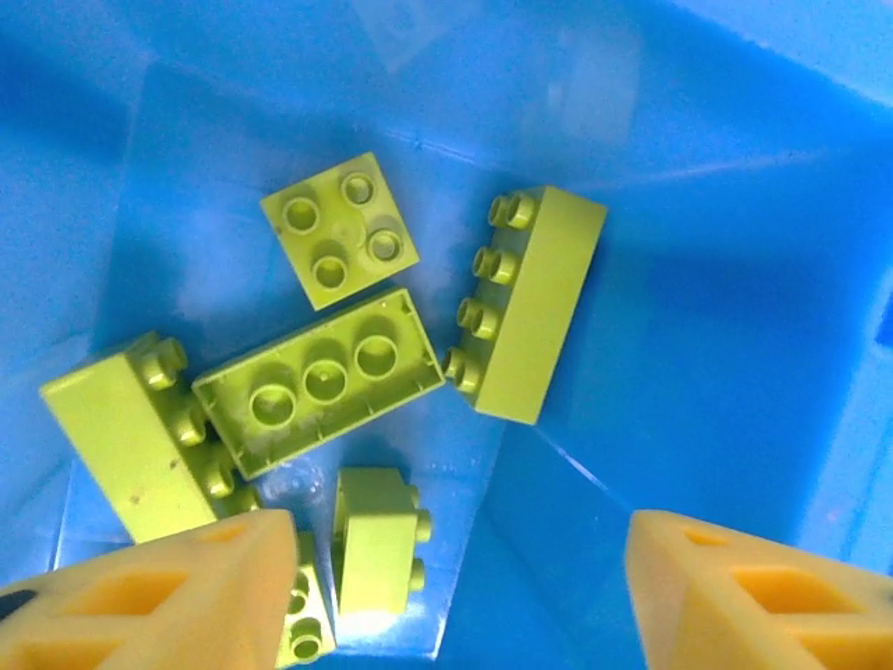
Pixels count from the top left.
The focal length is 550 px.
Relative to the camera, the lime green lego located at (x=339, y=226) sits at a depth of 14.1 cm.
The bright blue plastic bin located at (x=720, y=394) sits 5.7 cm from the gripper's fingertips.
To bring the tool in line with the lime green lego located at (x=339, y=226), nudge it left.
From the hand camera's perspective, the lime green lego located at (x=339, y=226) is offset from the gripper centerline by 3.6 cm up.
